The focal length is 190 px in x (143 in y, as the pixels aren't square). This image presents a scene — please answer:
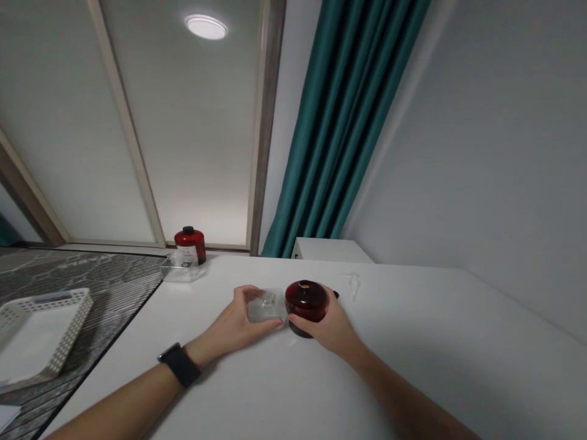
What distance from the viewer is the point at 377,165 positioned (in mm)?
1227

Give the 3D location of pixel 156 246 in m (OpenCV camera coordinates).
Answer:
(-1.333, 0.339, 1.697)

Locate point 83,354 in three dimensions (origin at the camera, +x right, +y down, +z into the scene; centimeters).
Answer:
(-52.2, 44.7, 40.3)

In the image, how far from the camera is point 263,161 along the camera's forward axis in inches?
46.07

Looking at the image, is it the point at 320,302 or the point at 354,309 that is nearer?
the point at 320,302

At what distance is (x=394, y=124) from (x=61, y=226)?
2719mm

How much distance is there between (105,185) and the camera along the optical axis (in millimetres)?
1241

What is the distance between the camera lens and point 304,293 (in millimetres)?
332

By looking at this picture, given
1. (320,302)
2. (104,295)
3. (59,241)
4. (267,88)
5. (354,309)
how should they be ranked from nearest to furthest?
(320,302) → (354,309) → (104,295) → (267,88) → (59,241)

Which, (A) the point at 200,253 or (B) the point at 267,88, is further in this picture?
(B) the point at 267,88

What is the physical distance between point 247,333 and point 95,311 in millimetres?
585

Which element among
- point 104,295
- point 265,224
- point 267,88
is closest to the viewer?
point 104,295

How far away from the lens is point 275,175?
1.182 m

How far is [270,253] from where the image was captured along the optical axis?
1.492 meters

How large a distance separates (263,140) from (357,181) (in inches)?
24.51

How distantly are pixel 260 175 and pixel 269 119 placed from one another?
1.287 ft

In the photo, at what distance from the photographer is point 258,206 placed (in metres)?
1.357

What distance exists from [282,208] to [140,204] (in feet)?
3.795

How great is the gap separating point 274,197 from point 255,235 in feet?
1.544

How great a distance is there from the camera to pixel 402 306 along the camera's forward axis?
48.1 cm

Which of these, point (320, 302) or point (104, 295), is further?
point (104, 295)

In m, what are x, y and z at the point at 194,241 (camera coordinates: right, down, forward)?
(-0.263, 0.075, 0.477)

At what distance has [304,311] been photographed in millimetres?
324
